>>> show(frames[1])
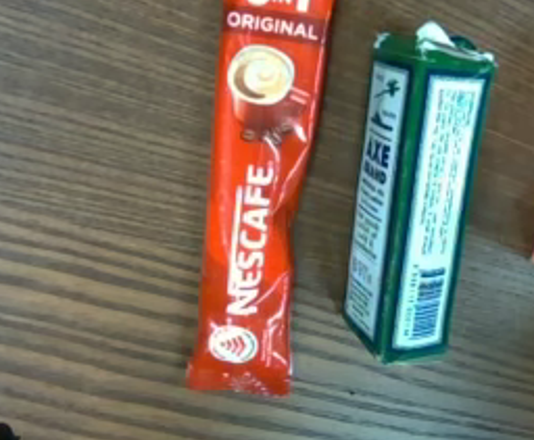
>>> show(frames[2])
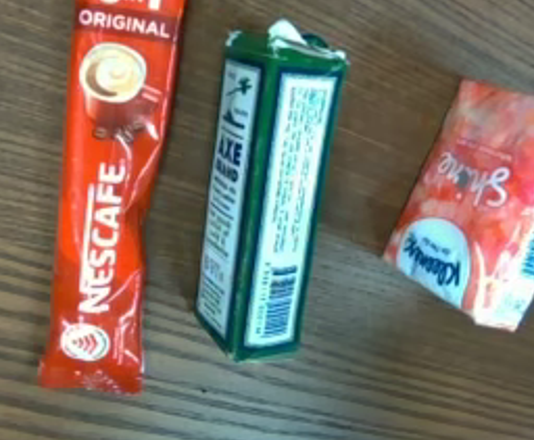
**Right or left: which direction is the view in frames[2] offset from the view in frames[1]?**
Right.

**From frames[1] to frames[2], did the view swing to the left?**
No.

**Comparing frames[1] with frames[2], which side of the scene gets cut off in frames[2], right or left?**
Left.

